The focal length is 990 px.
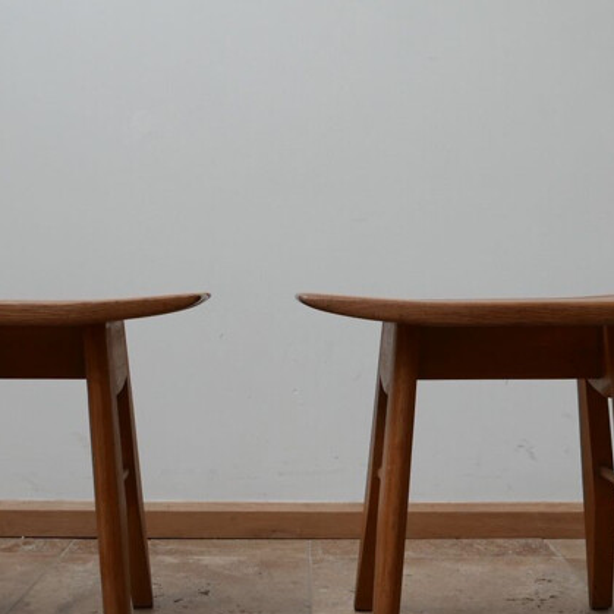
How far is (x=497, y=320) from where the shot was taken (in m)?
1.36

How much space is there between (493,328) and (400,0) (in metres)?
1.05

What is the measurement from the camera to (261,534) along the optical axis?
7.47 feet

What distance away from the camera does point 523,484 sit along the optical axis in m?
2.32

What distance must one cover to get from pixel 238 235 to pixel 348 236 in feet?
0.83

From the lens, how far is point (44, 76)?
2.27 m

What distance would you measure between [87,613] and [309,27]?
1364mm

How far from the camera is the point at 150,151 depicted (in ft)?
7.48

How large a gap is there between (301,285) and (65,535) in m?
0.80

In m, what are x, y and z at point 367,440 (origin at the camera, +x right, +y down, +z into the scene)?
(0.14, 0.31, 2.29)

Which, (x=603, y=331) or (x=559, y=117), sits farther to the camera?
(x=559, y=117)

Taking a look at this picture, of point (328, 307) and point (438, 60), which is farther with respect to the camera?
point (438, 60)

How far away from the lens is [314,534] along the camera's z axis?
2.28 m

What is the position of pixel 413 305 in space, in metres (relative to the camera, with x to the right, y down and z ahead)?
(0.15, 0.00, 1.36)

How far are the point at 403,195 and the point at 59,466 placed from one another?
3.35ft

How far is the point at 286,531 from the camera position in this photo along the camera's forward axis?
228cm

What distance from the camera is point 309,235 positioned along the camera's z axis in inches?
89.8

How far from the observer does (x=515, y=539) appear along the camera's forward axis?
2.28 m

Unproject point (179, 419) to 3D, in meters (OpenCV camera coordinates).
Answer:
(-0.30, 0.26, 2.30)

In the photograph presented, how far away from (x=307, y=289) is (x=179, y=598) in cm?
78

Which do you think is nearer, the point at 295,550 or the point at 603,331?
the point at 603,331
